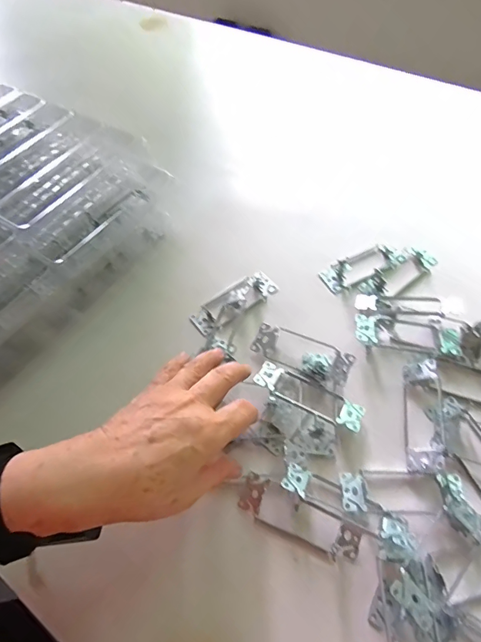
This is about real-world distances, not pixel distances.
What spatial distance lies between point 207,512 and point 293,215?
41.8cm

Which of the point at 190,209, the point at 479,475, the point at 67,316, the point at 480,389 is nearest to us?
the point at 479,475

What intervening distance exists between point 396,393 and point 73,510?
30.6 centimetres

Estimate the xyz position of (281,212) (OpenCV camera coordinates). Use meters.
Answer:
(0.060, -0.157, 0.614)

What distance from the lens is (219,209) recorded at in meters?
0.59

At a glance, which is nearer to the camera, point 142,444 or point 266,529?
point 142,444

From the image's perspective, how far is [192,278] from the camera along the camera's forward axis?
60.8 cm

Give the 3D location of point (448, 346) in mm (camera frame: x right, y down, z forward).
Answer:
(211, 26, 426)

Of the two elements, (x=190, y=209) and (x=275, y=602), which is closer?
(x=275, y=602)

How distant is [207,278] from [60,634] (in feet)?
1.41

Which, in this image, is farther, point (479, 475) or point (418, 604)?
point (479, 475)

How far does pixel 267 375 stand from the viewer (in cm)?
41.6

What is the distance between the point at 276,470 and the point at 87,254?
0.971ft

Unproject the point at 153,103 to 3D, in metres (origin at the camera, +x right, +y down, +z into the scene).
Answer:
(-0.161, -0.400, 0.776)

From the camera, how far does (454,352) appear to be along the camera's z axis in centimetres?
42.4

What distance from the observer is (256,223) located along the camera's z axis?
60.8cm

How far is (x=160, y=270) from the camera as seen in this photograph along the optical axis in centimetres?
58.1

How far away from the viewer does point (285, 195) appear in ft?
2.03

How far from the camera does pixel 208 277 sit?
0.62 metres

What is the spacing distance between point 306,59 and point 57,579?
86.1cm

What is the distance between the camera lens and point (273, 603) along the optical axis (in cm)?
34.8

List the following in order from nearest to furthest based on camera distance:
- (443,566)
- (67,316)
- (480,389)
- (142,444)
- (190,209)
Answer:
(142,444), (443,566), (480,389), (67,316), (190,209)

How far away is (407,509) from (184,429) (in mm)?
214
